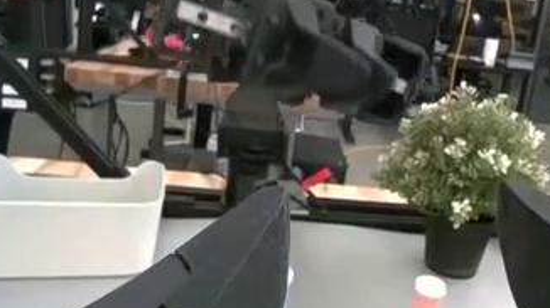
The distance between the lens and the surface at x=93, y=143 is 703 mm.
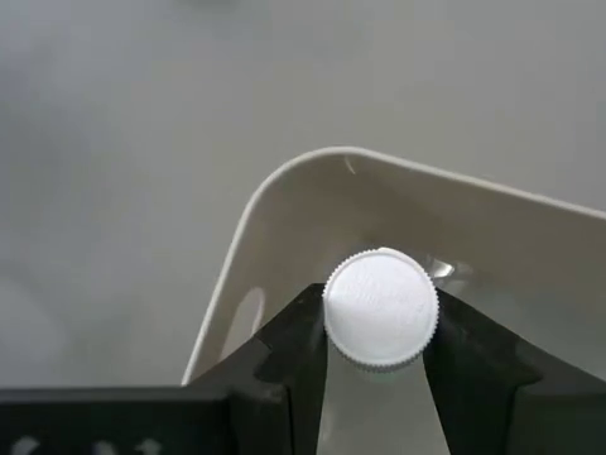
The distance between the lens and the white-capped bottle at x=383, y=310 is 93 mm.
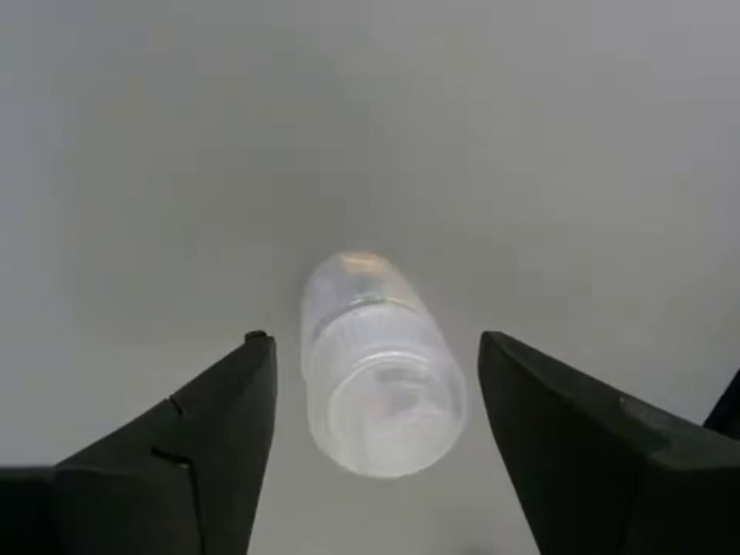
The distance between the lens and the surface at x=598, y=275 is 156 mm.
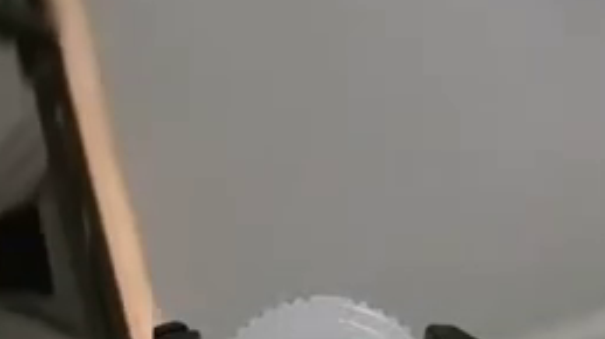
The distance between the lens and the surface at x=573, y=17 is 334 mm.
